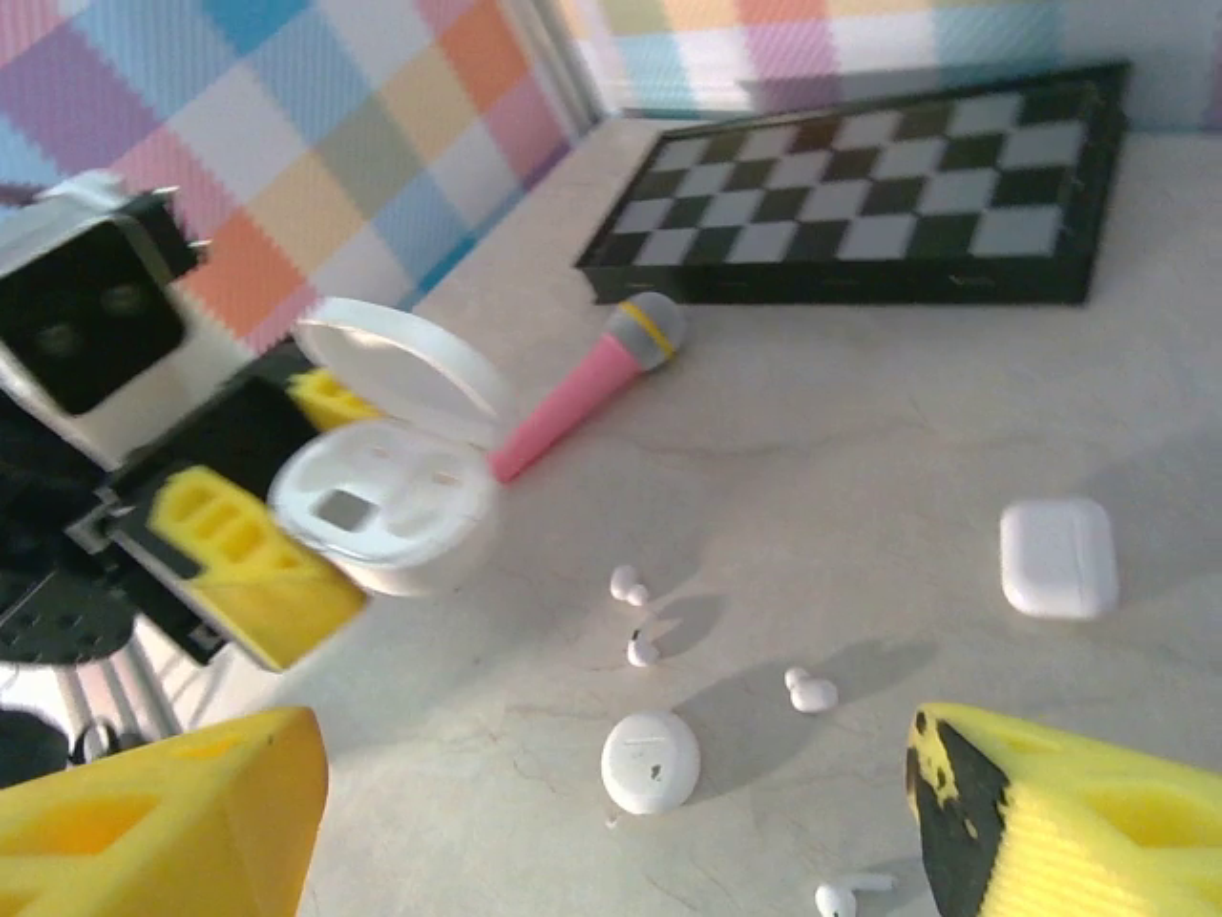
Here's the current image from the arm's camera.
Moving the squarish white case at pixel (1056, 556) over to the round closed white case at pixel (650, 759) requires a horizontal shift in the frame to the left.
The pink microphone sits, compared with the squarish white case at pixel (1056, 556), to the left in the photo.
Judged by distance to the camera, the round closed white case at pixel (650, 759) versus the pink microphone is closer.
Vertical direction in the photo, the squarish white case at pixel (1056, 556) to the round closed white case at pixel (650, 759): down.
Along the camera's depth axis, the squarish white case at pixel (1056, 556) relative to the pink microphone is closer.
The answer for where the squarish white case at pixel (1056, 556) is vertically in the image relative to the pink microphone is down.
